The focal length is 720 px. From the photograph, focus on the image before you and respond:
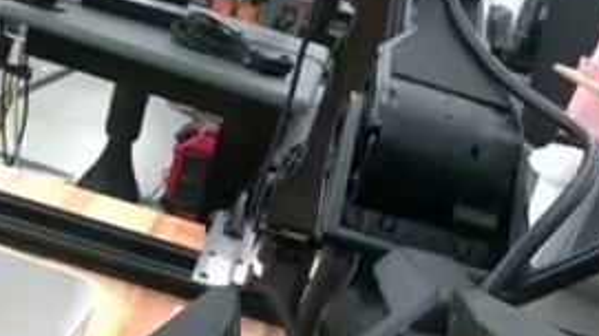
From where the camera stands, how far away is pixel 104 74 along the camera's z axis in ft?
3.349

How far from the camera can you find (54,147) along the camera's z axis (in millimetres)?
3144

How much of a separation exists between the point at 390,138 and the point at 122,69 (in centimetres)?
79.5

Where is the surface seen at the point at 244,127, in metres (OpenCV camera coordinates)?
(-0.078, -0.057, 1.005)

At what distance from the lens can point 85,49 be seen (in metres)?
1.003

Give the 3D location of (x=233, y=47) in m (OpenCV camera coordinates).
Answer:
(-0.101, -0.182, 1.092)

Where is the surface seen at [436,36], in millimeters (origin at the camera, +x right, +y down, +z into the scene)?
(61, -58, 323)

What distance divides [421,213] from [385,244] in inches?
1.00

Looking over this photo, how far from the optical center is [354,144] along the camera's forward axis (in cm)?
27.9

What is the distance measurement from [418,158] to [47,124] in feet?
10.952

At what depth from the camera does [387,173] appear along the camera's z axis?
0.902ft

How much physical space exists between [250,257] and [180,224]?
122 millimetres

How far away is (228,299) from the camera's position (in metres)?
0.100

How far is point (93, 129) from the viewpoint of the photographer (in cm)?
347.7

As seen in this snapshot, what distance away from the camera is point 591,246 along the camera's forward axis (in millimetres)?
674

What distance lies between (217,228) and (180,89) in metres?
0.280

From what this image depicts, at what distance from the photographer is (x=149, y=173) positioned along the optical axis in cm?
309.4

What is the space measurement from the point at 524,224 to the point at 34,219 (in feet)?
1.843
